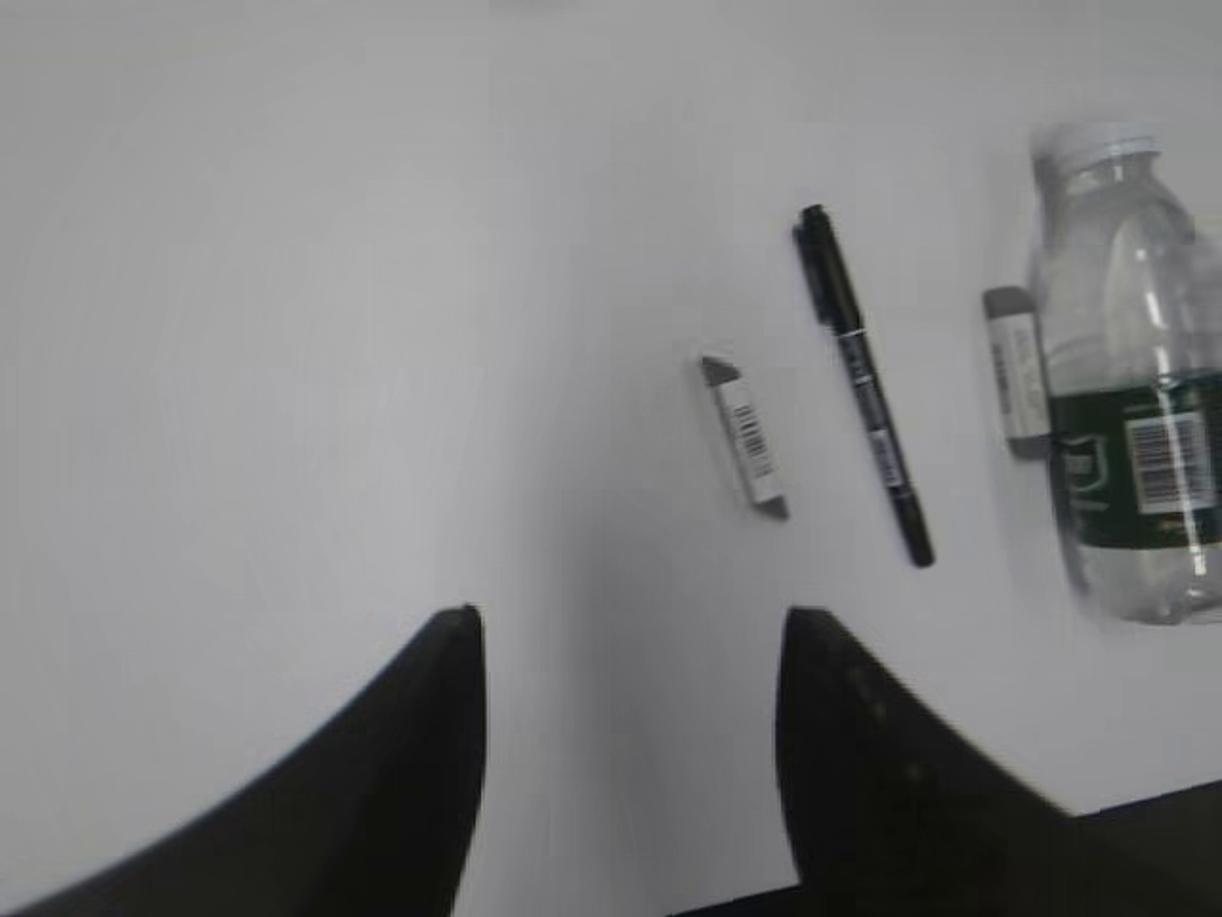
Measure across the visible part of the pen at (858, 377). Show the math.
Actual span ≈ 13.7 cm
Endpoints: (806, 208), (917, 566)
Span in pixels = √((917 - 806)² + (566 - 208)²) = 375 px
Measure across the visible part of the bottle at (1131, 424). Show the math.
Actual span ≈ 16.7 cm
Endpoints: (1131, 125), (1131, 619)
Span in pixels = 619 - 125 = 494 px
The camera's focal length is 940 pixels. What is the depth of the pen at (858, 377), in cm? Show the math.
Distance from the camera = focal length × actual span / span in pixels = 940 × 13.7 / 375 = 34.3 cm
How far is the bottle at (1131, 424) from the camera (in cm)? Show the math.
Distance from the camera = focal length × actual span / span in pixels = 940 × 16.7 / 494 = 31.8 cm
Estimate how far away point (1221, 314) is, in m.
0.330
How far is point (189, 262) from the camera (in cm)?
33.0
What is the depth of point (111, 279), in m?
0.328
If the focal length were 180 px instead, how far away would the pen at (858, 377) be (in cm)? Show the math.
Distance from the camera = focal length × actual span / span in pixels = 180 × 13.7 / 375 = 6.6 cm
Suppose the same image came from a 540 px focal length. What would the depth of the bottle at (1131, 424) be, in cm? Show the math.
Distance from the camera = focal length × actual span / span in pixels = 540 × 16.7 / 494 = 18.3 cm
